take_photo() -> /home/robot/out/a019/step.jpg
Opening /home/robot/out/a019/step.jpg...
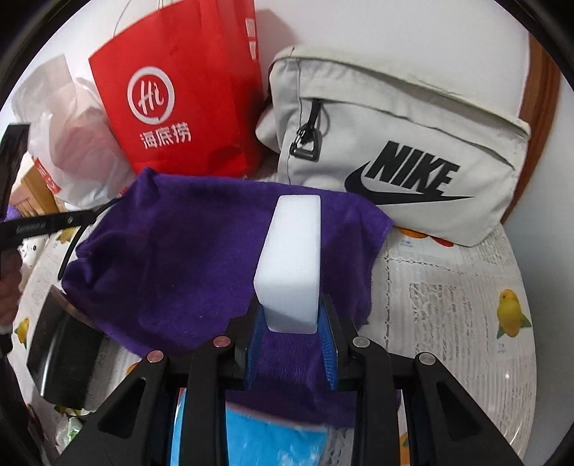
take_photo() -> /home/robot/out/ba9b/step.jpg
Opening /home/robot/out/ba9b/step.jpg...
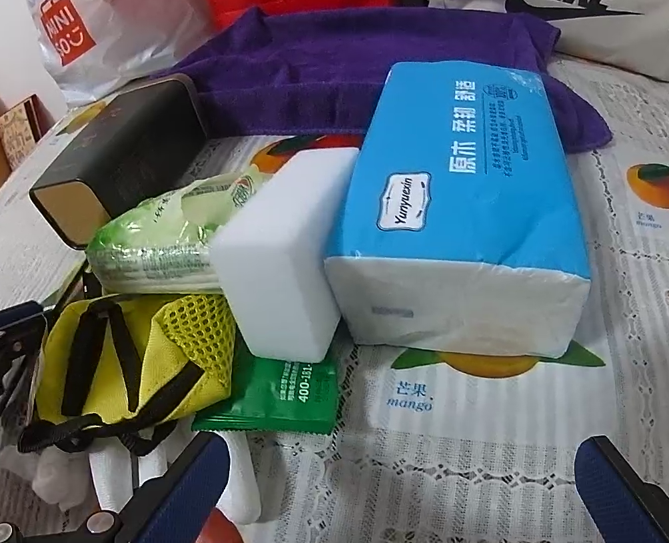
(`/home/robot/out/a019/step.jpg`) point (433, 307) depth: 177 mm
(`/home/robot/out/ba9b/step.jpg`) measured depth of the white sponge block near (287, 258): 118 mm
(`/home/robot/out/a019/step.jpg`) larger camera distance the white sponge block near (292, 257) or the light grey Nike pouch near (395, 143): The light grey Nike pouch
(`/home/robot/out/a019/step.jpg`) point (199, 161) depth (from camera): 270 mm
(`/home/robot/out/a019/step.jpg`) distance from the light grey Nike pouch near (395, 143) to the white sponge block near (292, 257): 151 mm
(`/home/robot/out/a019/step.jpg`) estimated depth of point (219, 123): 227 mm
